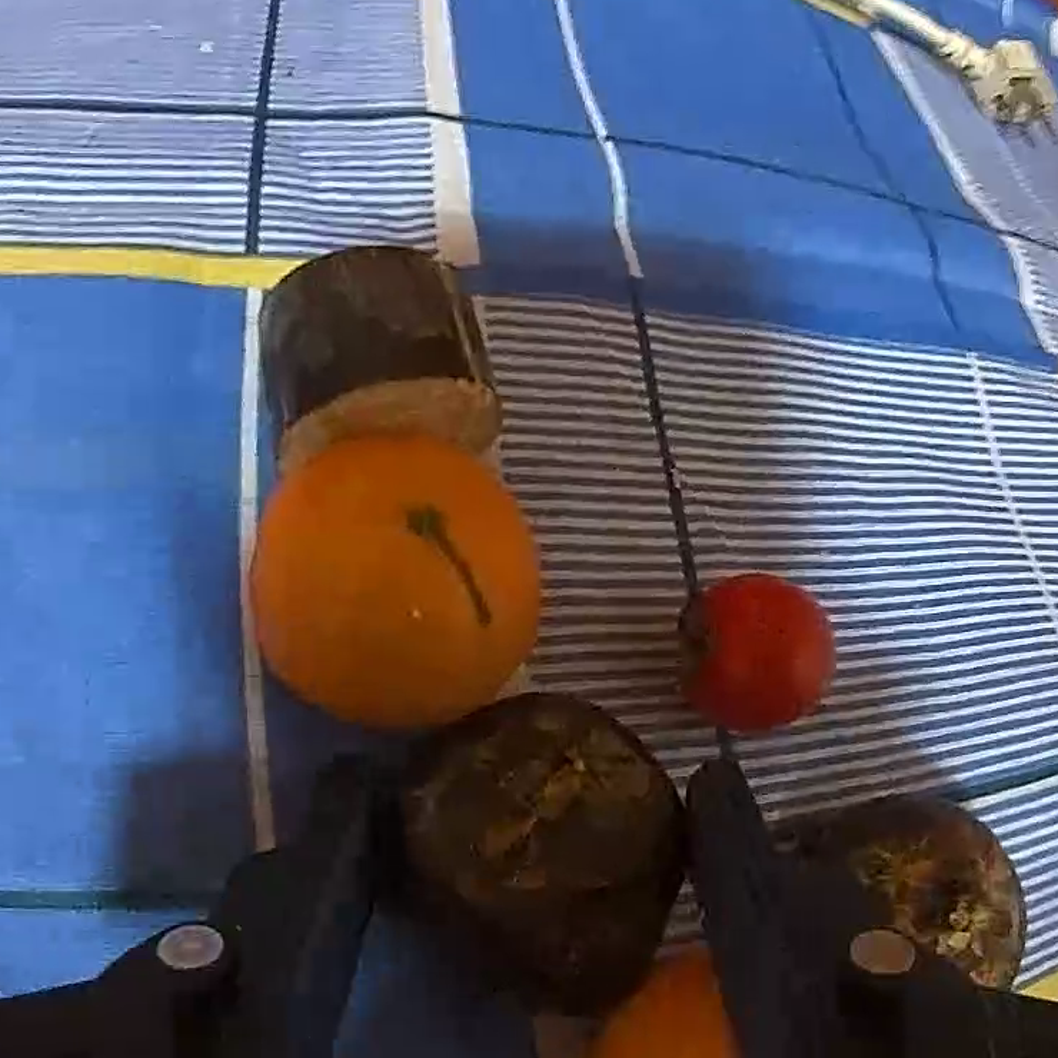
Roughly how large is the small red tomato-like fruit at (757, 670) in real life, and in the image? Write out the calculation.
Actual span ~ 2.6 cm
Endpoints: (757, 572), (757, 734)
Span in the image = 734 - 572 = 162 px
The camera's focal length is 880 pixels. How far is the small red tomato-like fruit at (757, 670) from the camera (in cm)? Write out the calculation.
Depth = focal length * actual span / span in the image = 880 * 2.6 / 162 = 14.1 cm
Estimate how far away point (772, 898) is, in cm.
8.1
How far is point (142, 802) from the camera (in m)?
0.113
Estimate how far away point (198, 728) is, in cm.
12.0
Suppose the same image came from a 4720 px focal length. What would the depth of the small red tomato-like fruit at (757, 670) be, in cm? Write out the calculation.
Depth = focal length * actual span / span in the image = 4720 * 2.6 / 162 = 75.8 cm
